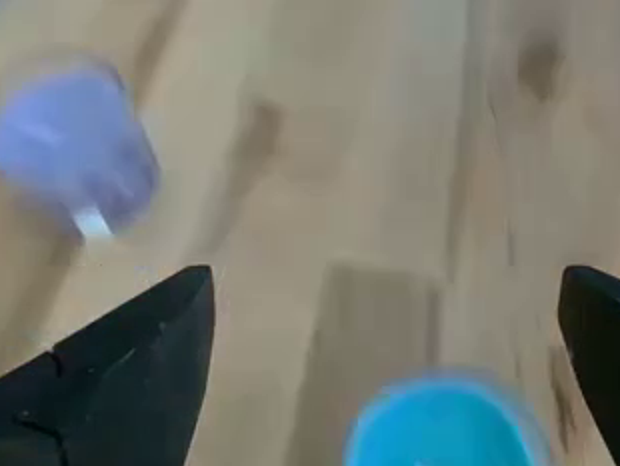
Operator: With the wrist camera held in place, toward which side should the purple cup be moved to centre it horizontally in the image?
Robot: Right.
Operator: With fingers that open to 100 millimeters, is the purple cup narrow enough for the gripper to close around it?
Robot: Yes.
